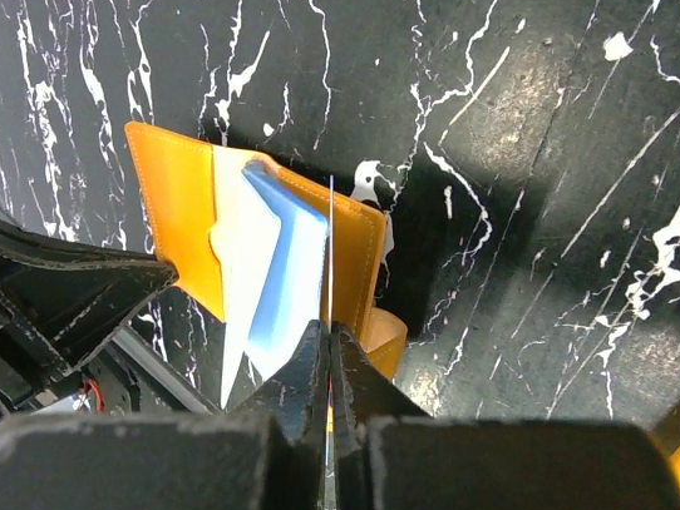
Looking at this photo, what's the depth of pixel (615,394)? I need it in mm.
approximately 151 millimetres
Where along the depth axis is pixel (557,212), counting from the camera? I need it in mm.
approximately 148 millimetres
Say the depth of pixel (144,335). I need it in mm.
approximately 362 millimetres
